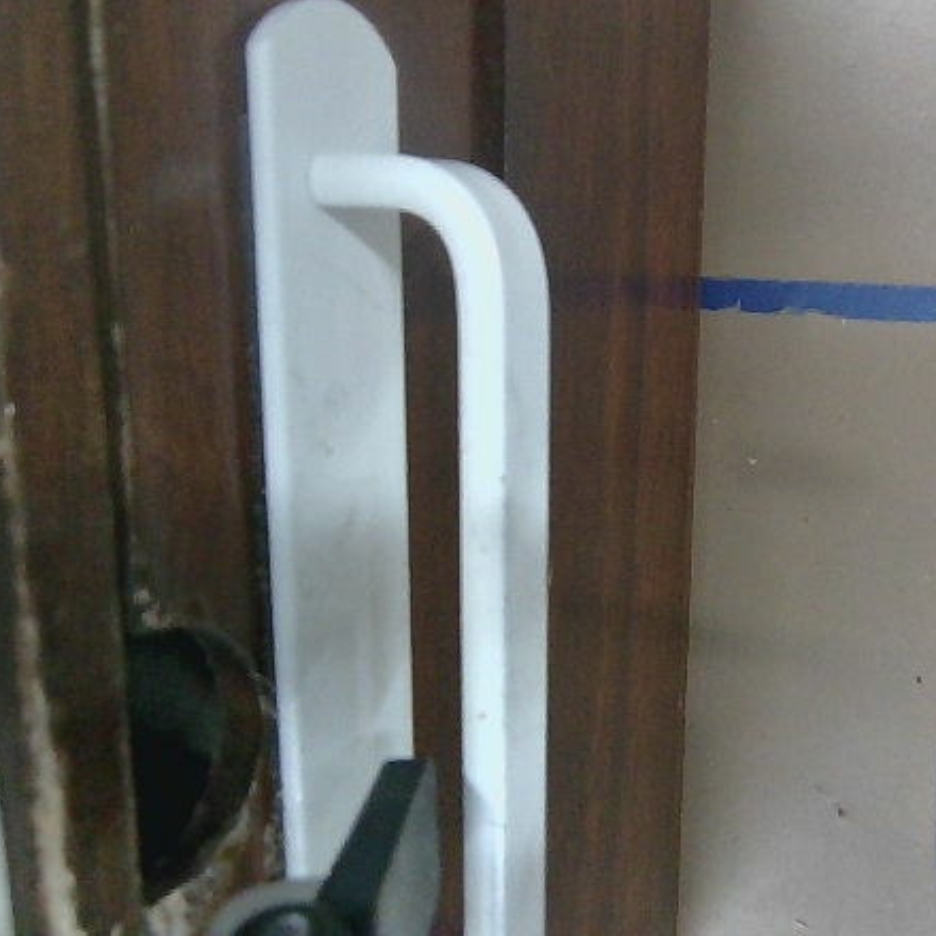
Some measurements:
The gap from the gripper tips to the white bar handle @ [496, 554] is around 56 millimeters.
